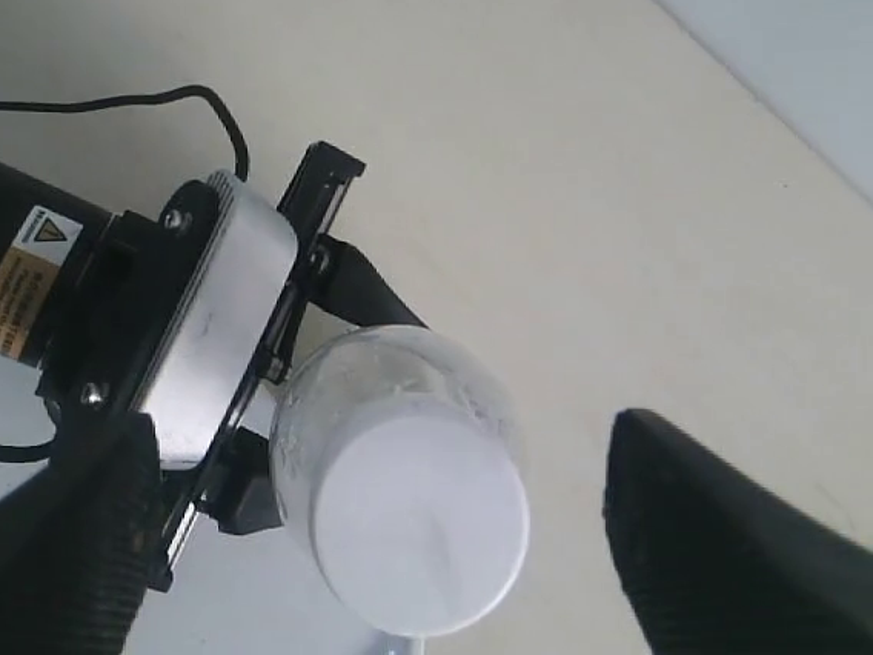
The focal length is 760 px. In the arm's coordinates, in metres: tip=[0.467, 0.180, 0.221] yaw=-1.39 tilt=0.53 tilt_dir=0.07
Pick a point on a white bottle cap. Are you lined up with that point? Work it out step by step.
White bottle cap: at (397, 532)
Going straight down, the gripper lands at: (377, 456)
Error right in the picture ≈ 0.004 m
Error up in the picture ≈ -0.014 m
Picture right, in the arm's axes = (cos(yaw), sin(yaw)) = (cos(-1.39), sin(-1.39)) = (0.180, -0.984)
Picture up, in the arm's axes = (-sin(yaw), cos(yaw)) = (0.984, 0.180)
Move = error right × picture right + error up × picture up = 0.004 × (0.180, -0.984) + (-0.014) × (0.984, 0.180) = (-0.013, -0.006) m
New position = tip + move = (0.467, 0.180) + (-0.013, -0.006) = (0.454, 0.174) m
Distance to move = √((-0.013)² + (-0.006)²) = 0.014 m
Lined up (within 0.02 m)? 0.014 < 0.02, so yes
